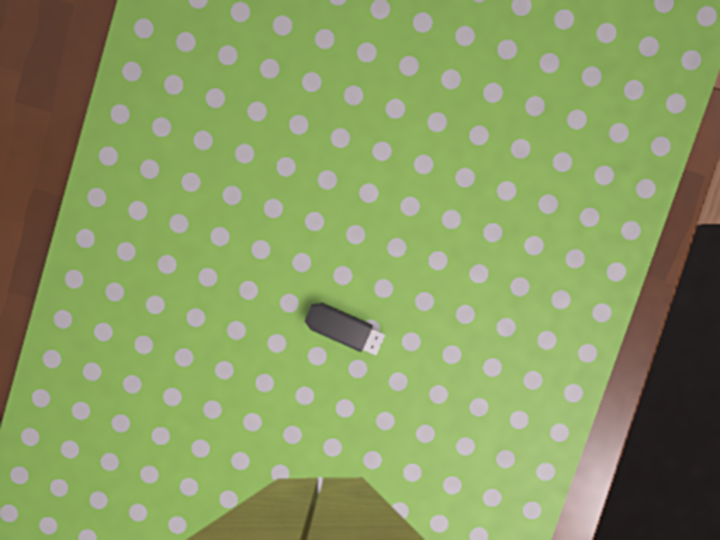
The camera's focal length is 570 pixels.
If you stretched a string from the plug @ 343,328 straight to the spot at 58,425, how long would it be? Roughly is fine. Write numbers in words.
one hundred ninety-eight millimetres
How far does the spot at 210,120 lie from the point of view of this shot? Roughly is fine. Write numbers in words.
three hundred fifty-eight millimetres
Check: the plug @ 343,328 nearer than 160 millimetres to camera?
no
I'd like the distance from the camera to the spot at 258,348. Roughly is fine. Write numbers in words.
three hundred sixty-eight millimetres
